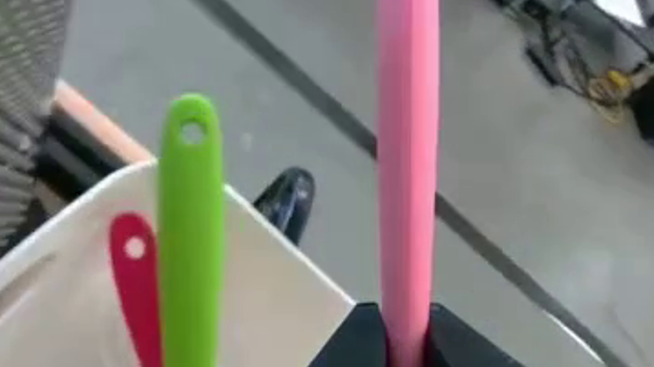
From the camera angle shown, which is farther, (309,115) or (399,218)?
(309,115)

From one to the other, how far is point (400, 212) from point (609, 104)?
9.135 feet

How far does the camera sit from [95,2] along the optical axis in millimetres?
1447

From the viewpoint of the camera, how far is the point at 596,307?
181.3 centimetres

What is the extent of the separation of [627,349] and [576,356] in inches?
10.06

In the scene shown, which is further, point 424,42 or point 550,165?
point 550,165

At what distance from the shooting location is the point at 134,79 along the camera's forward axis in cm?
139.2

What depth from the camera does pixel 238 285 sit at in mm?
174

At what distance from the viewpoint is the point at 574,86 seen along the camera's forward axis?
2.46 metres

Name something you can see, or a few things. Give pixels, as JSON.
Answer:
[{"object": "white tub", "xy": [46, 366]}]

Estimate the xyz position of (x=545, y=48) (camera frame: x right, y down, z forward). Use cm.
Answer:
(91.1, -56.1, 248.7)

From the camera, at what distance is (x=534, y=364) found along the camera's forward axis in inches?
61.41

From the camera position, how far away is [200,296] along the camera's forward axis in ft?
0.53

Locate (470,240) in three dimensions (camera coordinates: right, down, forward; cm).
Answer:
(41.1, 16.3, 168.0)

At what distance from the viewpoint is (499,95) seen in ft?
7.01

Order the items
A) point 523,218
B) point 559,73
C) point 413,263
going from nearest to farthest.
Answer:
1. point 413,263
2. point 523,218
3. point 559,73

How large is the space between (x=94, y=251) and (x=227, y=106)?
4.396ft

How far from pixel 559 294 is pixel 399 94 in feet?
6.02
